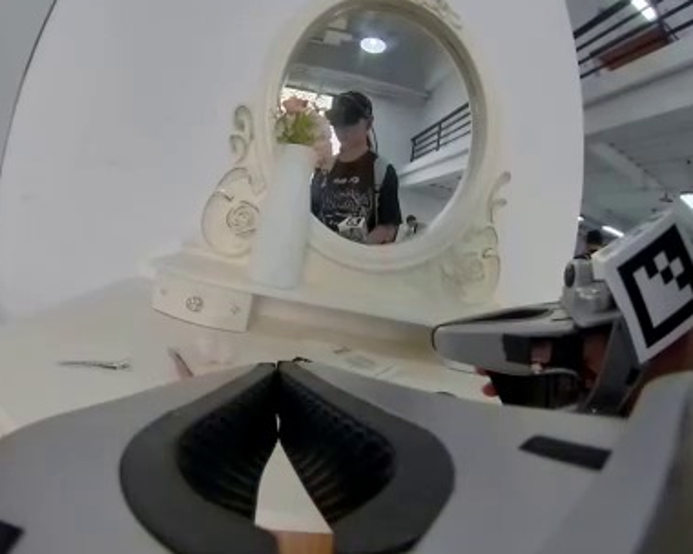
Question: What's the distance to the spot at (165, 367) from the camera position? Tell me briefly.
Answer: 280 mm, roughly.

Question: Which lies at a shorter distance from the camera: the spot at (323, 101) or the spot at (318, 412)? Tell me briefly.
Answer: It's the spot at (318, 412).

Question: What's the distance from my viewpoint to the spot at (256, 378)? Tell me briefly.
Answer: The spot at (256, 378) sits about 95 mm away.

